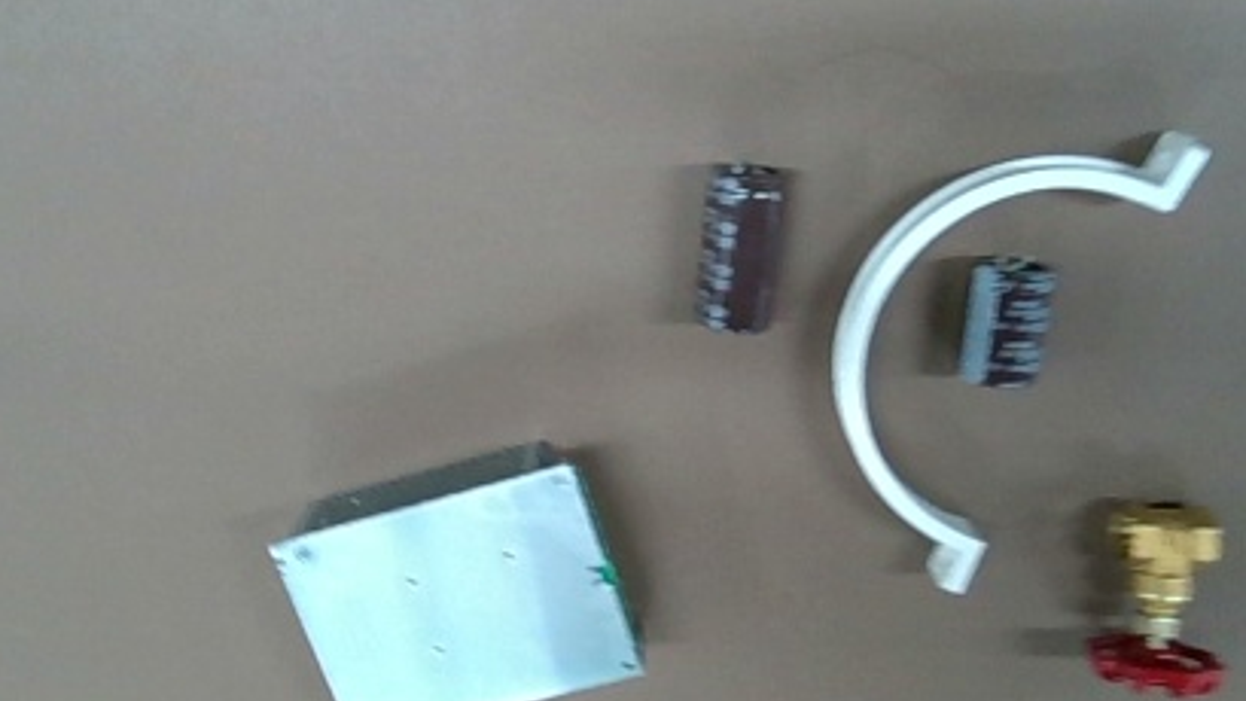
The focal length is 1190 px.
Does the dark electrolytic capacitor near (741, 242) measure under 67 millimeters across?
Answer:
yep
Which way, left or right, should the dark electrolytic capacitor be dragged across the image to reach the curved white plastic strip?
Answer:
right
